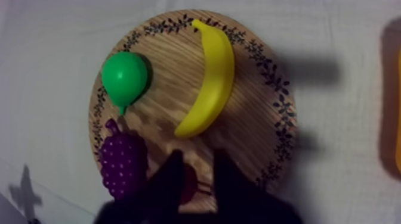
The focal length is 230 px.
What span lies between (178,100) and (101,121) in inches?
5.31

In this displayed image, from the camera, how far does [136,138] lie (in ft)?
1.013

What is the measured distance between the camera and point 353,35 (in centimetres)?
23.8

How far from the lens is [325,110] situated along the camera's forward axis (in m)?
0.251

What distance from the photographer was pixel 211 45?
0.251 meters

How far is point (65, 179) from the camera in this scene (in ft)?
1.250

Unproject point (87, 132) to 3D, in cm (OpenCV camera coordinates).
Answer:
(-20.7, 3.4, 36.1)

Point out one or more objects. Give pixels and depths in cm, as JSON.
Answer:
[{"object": "wooden board", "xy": [162, 66], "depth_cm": 31.1}, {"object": "pear", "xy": [125, 74], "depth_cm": 26.9}]

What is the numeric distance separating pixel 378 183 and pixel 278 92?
18.0 centimetres

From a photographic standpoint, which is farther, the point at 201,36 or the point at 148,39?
the point at 148,39

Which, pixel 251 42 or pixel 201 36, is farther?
pixel 201 36

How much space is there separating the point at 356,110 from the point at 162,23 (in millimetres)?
279

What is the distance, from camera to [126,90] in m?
0.278

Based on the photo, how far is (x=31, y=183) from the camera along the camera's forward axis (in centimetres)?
42.4

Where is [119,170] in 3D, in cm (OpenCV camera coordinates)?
(-11.3, 7.5, 27.9)

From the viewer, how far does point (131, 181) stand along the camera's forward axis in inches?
11.00

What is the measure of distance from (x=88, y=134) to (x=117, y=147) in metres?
0.119

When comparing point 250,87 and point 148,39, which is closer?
point 250,87
